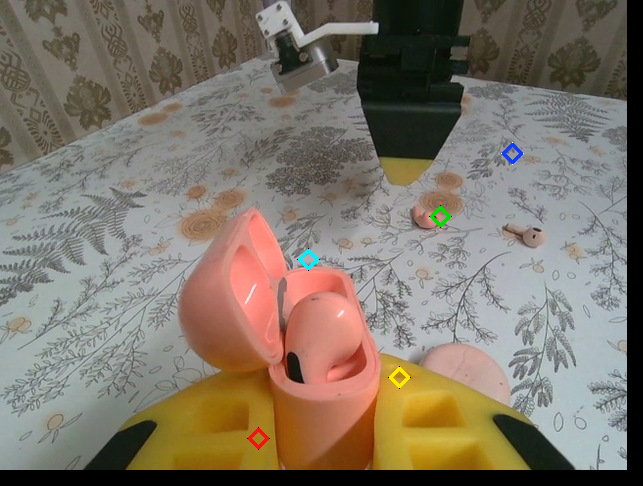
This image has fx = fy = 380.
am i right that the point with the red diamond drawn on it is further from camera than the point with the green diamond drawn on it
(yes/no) No
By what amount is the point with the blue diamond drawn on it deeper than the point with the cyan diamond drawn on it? 0.114 m, approximately.
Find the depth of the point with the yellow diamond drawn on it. The point with the yellow diamond drawn on it sits about 0.077 m away.
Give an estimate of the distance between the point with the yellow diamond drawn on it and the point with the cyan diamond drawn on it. Estimated: 0.232 m.
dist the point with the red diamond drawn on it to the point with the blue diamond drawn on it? They're about 0.446 m apart.
